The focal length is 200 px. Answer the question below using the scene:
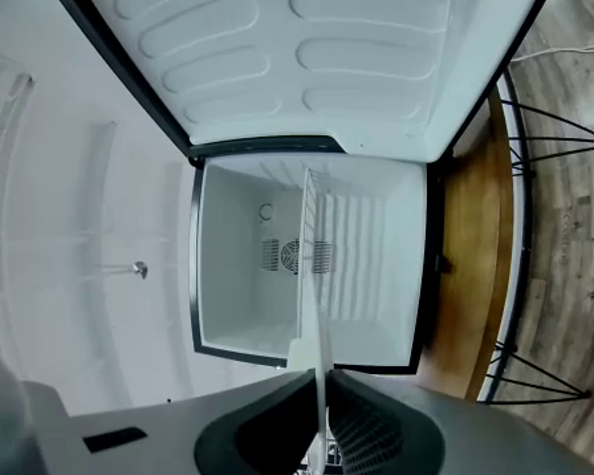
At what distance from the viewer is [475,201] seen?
268mm

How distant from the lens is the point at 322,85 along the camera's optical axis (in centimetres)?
28.3

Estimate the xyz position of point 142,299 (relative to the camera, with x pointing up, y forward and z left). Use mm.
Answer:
(-573, 1771, 1614)

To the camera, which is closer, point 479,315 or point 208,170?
point 479,315

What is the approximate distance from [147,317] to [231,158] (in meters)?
2.117

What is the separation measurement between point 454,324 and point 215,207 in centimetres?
57.4

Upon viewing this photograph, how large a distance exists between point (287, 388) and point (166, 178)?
7.558 ft

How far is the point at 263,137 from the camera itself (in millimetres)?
380

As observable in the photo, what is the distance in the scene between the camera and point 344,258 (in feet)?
1.847

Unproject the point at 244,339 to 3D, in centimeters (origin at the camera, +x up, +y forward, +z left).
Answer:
(-23.0, 42.3, 12.7)

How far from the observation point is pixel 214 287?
0.461 metres

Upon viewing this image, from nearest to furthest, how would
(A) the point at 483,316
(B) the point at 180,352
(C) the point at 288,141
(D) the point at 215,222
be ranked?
(A) the point at 483,316 → (C) the point at 288,141 → (D) the point at 215,222 → (B) the point at 180,352

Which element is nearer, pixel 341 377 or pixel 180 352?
pixel 341 377

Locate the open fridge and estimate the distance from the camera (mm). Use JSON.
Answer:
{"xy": [363, 260], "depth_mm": 547}

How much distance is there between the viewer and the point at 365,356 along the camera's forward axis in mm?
377

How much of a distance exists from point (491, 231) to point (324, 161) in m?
0.367

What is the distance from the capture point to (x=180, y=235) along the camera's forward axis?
1753mm

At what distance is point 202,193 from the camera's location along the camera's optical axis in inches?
17.13
